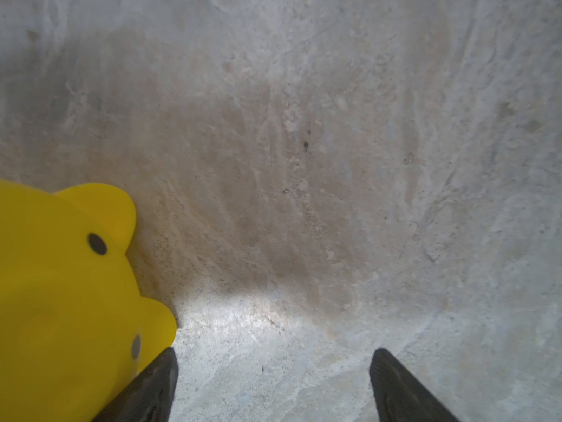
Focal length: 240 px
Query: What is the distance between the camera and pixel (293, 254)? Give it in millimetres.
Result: Around 117 millimetres.
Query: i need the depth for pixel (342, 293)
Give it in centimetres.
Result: Around 11.9 centimetres.
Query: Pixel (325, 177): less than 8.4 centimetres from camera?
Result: No
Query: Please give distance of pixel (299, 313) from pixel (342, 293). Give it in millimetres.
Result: Best guess: 24 millimetres.
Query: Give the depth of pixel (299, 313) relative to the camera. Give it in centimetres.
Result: It's about 12.0 centimetres away.
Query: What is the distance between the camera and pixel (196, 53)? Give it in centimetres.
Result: It's about 10.7 centimetres away.
